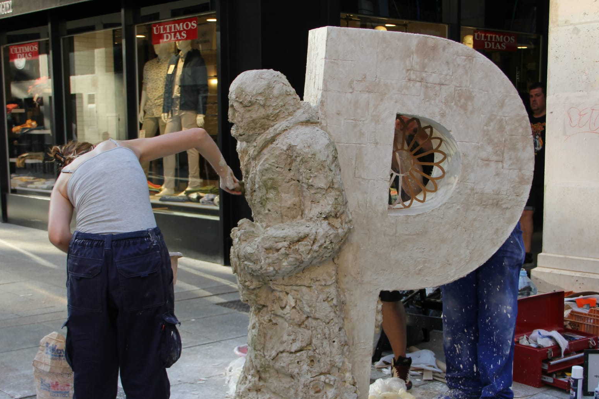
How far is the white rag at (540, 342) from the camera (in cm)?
515.2
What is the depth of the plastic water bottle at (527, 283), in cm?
618.0
